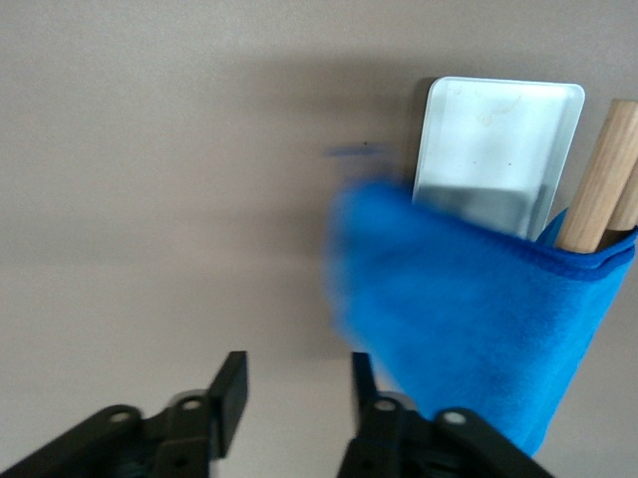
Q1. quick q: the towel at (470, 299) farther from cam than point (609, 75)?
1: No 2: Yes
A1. 1: No

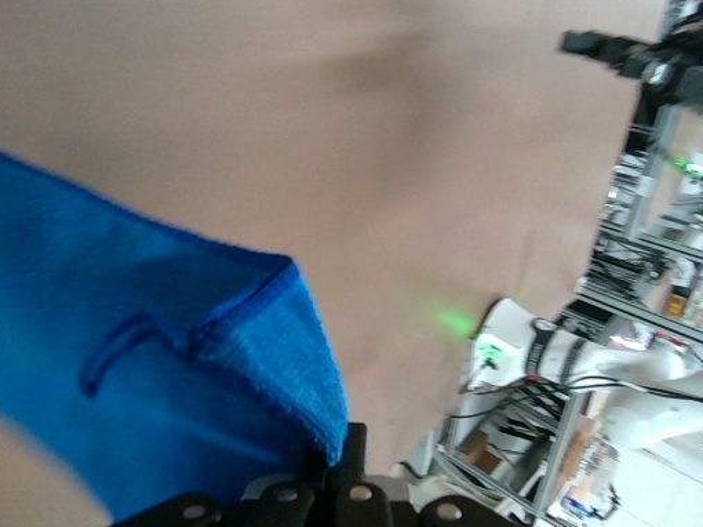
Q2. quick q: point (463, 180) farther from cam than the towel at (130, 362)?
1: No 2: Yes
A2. 2: Yes

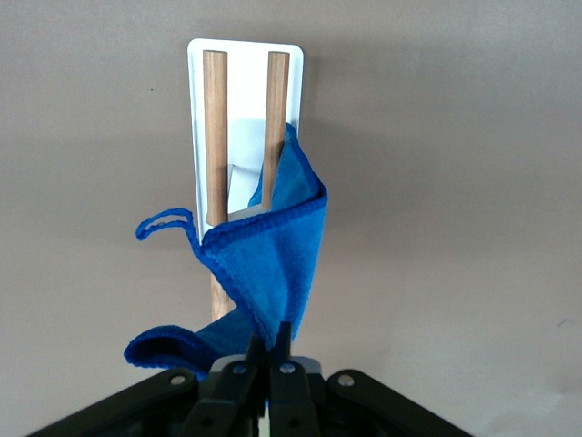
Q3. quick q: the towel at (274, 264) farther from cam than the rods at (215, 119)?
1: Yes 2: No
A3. 2: No

